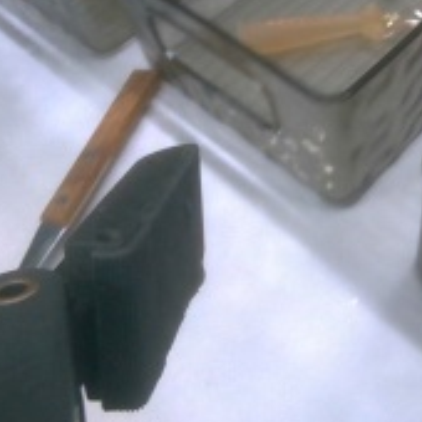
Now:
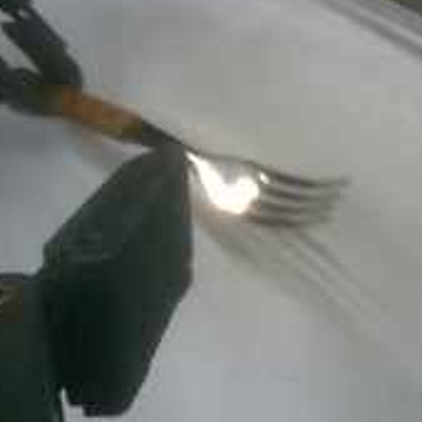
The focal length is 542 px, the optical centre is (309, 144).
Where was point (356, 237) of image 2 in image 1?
hidden
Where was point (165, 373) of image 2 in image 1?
out of view
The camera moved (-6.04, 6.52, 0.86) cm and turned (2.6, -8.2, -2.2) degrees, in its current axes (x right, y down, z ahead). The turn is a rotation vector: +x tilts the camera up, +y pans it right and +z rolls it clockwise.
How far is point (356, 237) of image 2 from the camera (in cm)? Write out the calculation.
Match in image 1: hidden, so can't triangulate
Estimated depth: about 20.2 cm
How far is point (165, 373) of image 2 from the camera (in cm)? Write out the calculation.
Match in image 1: out of view, so can't triangulate
Estimated depth: about 18.2 cm
